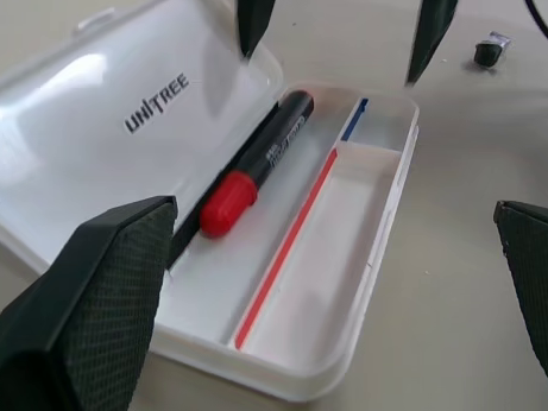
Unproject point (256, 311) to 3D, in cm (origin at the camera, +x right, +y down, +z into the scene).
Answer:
(-0.7, 4.6, 20.5)

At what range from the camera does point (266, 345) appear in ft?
0.641

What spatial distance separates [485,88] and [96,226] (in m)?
0.337

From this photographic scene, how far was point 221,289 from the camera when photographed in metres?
0.214

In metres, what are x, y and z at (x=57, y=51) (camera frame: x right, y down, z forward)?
(-0.095, -0.068, 0.209)

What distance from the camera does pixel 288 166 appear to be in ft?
0.895

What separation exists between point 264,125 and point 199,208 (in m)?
0.074

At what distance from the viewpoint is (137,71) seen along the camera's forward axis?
0.237 meters

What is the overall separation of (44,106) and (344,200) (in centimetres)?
14.9

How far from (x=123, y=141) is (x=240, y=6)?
93 mm

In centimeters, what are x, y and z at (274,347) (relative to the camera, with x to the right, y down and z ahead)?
(0.0, 5.8, 19.4)

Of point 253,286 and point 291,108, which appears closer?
point 253,286

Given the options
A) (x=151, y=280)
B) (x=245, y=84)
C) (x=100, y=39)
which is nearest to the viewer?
(x=151, y=280)

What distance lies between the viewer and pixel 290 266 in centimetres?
22.2

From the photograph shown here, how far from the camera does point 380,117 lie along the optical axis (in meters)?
0.303

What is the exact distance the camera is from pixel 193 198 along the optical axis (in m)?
0.237

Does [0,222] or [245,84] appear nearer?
[0,222]

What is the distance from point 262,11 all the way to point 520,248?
201mm

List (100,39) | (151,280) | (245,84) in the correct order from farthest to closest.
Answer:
(245,84)
(100,39)
(151,280)

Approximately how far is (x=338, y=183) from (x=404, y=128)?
0.069 metres

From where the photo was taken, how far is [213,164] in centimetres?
25.5

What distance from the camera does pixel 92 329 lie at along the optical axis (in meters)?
0.066

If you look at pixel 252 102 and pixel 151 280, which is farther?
pixel 252 102
